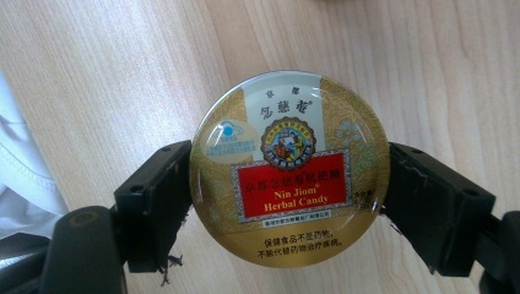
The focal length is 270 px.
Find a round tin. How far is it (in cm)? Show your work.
Position in the image: (290, 164)
Edge pixels: (190, 169), (389, 169)
Span in the image = 389 - 190 = 199 px
Actual span ≈ 6.3 cm
Distance from the camera = focal length * actual span / span in the image = 270 * 6.3 / 199 = 8.5 cm
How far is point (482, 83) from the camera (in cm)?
16.5
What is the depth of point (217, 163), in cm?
8.2
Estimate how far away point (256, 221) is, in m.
0.085
